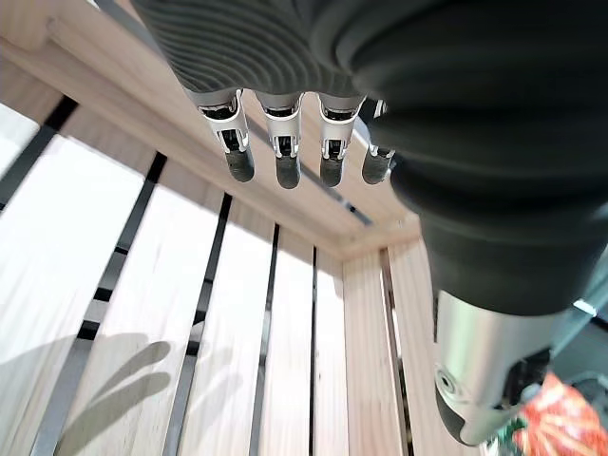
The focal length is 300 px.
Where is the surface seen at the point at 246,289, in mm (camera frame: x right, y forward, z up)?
(-67, 311, -46)

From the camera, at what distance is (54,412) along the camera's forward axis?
0.581 ft

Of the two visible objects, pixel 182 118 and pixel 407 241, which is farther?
pixel 407 241

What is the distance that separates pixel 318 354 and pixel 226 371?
134 millimetres

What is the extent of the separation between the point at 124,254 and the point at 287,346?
19.2 centimetres

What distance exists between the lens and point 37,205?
0.640 ft

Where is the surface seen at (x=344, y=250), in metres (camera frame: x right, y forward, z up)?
(0.050, 0.437, -0.008)

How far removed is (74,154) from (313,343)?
29.9 cm

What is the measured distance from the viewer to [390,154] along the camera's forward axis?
14.7 centimetres

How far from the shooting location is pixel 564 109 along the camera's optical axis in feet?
0.141

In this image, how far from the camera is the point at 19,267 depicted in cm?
18.0

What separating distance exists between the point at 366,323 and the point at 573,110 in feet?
1.203

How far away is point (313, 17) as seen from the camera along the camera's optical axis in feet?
0.171

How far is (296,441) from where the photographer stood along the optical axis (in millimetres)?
308

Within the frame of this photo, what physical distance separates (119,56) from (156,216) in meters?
0.123

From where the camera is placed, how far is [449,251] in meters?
0.063

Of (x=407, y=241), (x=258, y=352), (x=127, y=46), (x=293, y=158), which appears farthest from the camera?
(x=407, y=241)

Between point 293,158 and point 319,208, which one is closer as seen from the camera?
point 293,158

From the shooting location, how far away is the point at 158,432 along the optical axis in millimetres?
215

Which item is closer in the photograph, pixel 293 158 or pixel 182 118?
pixel 293 158

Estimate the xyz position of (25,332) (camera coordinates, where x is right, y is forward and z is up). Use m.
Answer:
(-0.168, 0.175, -0.051)

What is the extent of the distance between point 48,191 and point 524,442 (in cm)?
59.7

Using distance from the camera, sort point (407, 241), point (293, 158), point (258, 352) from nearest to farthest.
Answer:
point (293, 158) → point (258, 352) → point (407, 241)
